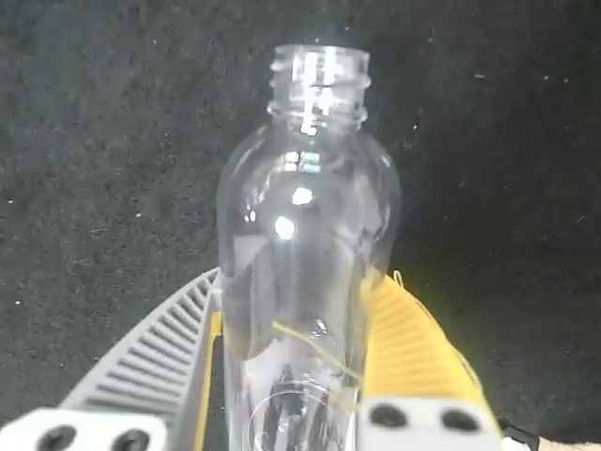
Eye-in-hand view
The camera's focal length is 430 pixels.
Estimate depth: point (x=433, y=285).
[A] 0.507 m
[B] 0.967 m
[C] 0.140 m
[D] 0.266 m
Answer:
C
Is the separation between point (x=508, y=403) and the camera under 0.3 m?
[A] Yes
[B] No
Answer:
A
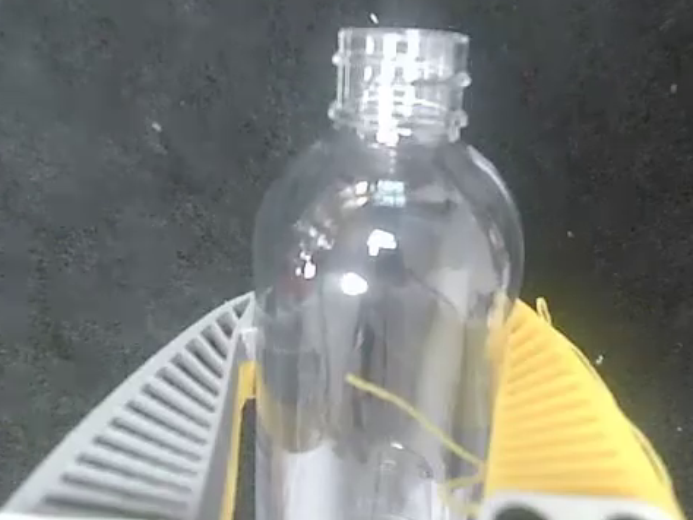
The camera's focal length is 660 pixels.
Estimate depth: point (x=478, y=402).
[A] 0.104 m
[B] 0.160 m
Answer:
A
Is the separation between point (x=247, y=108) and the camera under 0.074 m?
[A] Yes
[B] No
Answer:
B
